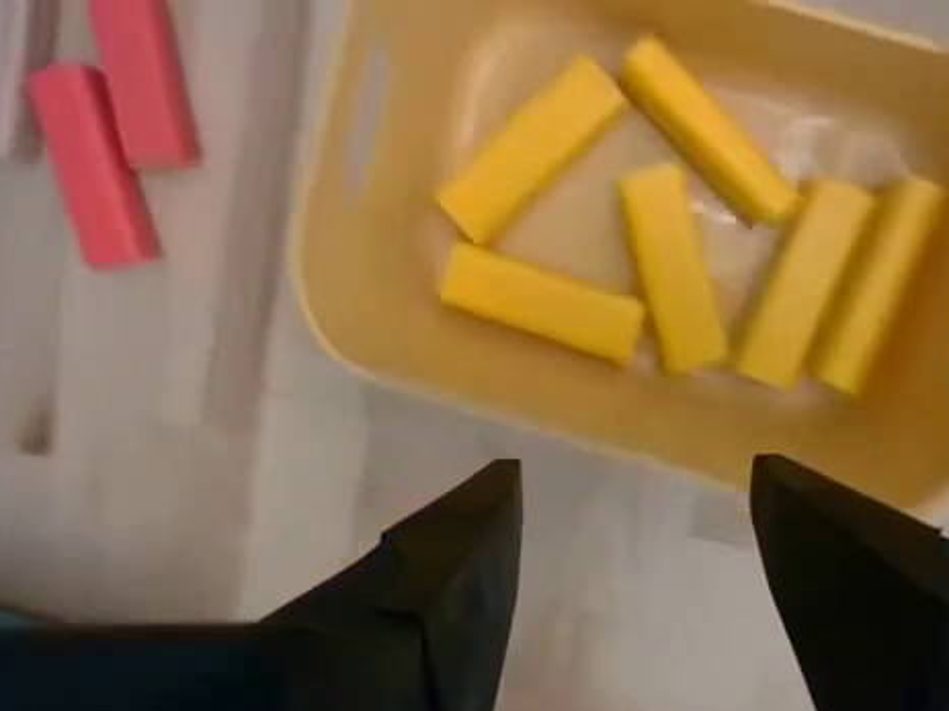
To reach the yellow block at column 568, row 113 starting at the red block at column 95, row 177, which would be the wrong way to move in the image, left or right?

Left

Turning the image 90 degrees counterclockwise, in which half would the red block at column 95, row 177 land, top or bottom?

Bottom

